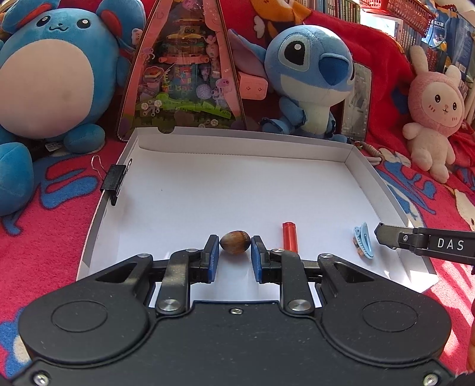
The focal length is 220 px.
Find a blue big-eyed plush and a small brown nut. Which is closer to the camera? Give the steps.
Blue big-eyed plush: at (309, 77), depth ~ 24.9 cm
Small brown nut: at (234, 242), depth ~ 15.8 cm
Compare the depths: 15.8 < 24.9
Closer: small brown nut
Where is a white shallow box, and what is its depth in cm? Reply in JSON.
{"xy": [237, 139], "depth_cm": 26.7}
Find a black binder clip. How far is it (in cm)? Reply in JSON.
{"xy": [114, 178], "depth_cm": 16.9}
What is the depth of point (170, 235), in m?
0.18
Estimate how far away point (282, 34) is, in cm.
24.6
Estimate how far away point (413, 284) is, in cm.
16.7
